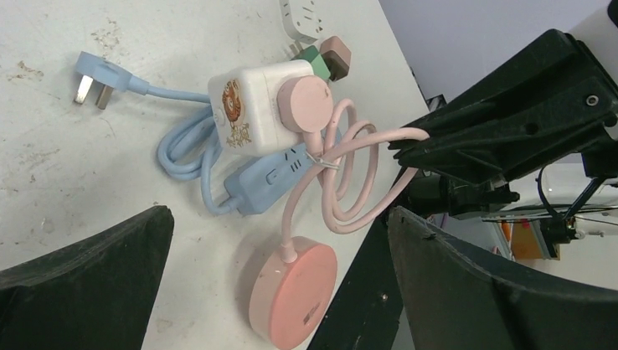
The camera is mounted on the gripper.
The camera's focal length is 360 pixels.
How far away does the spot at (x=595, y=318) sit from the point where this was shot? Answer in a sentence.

I'd estimate 49 millimeters.

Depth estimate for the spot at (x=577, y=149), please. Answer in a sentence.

I'd estimate 241 millimeters.

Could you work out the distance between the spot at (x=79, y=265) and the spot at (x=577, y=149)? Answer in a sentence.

I get 281 millimeters.

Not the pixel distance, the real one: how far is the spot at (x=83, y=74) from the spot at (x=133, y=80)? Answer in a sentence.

That's roughly 33 millimeters.

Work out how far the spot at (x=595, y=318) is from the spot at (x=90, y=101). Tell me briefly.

roughly 304 millimeters

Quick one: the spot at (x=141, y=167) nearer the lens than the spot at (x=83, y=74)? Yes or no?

No.

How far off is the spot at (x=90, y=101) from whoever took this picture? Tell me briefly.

263 millimeters.

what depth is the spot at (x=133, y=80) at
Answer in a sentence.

It's about 263 millimeters away.

